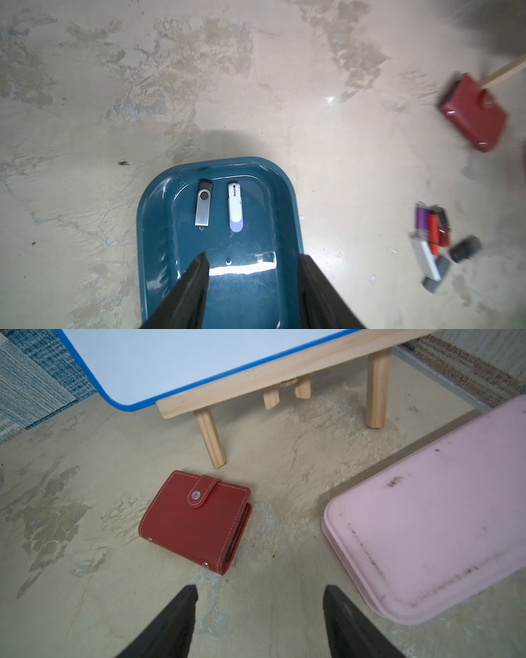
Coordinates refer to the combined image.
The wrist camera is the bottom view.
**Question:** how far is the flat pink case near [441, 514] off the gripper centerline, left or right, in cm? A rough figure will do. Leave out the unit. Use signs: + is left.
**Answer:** -13

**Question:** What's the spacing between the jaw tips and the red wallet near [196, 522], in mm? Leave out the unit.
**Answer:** 113

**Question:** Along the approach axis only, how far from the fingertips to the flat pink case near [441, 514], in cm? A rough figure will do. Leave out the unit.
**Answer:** 5

